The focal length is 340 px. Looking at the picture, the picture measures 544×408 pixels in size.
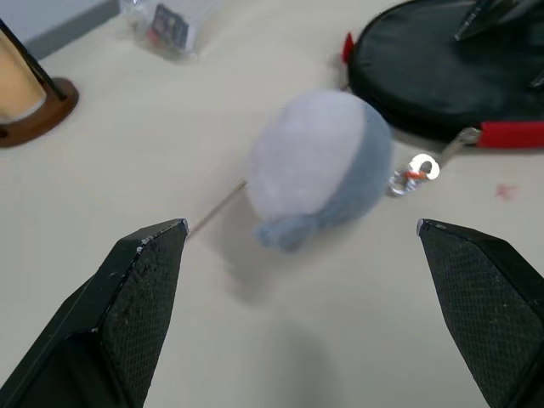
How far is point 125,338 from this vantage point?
62 mm

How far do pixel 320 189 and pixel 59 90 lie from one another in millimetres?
309

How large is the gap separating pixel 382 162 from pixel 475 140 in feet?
0.268

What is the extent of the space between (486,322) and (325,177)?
3.87 inches

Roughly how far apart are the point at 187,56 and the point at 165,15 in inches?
2.17

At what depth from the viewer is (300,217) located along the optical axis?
6.30 inches

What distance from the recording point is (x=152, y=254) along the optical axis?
76 mm

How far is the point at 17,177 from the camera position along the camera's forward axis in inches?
11.48

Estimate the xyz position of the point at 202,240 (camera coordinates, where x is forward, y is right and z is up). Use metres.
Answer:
(0.203, -0.042, -0.022)

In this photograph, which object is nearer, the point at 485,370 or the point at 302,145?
the point at 485,370

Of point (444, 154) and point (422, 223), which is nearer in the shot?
point (422, 223)

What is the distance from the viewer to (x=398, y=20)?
0.963 feet

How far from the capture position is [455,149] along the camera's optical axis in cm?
20.9

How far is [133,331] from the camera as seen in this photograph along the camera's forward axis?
0.065 metres

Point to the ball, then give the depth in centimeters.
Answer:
(319, 165), 15.9 centimeters

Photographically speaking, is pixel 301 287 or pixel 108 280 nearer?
pixel 108 280

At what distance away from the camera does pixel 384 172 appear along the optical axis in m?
0.171

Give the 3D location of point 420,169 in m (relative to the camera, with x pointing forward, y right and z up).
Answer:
(0.206, 0.092, 0.022)
